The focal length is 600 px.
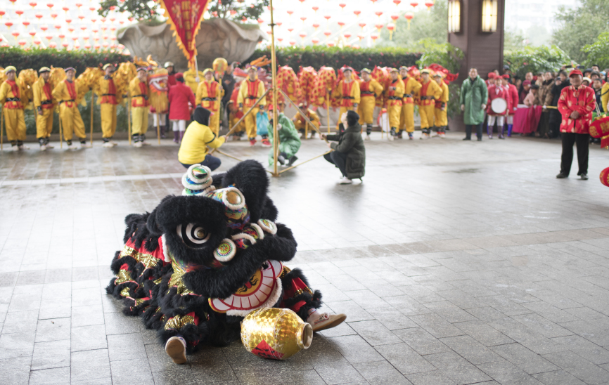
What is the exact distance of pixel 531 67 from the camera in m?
18.2

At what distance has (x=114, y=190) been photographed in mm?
8349

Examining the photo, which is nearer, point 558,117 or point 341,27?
point 558,117

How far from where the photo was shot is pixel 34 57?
17209 mm

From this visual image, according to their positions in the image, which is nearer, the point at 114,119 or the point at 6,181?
the point at 6,181

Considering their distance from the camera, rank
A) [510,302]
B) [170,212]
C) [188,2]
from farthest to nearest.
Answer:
[188,2]
[510,302]
[170,212]

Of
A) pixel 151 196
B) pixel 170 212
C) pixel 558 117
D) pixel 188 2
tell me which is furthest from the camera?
pixel 558 117

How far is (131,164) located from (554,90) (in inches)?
414

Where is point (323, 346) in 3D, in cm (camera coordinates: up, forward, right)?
(-88, 344, 11)

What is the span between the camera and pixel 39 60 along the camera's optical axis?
1732cm

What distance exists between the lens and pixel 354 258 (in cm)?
517

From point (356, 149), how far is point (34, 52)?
12475 mm

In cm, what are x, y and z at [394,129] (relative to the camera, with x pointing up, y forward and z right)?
(165, 1578, 234)

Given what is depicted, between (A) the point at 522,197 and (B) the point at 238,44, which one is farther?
(B) the point at 238,44

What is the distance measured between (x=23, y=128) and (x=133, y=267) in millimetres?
10722

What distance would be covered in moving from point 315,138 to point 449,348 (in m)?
13.3

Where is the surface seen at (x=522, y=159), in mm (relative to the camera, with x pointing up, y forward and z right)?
(645, 11715, 4205)

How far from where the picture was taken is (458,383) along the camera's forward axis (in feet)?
9.74

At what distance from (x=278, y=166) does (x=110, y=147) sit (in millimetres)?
5035

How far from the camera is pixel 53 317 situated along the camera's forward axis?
3.84 meters

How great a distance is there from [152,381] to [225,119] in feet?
48.7

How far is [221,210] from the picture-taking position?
321cm

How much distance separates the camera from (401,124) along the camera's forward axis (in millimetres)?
15962
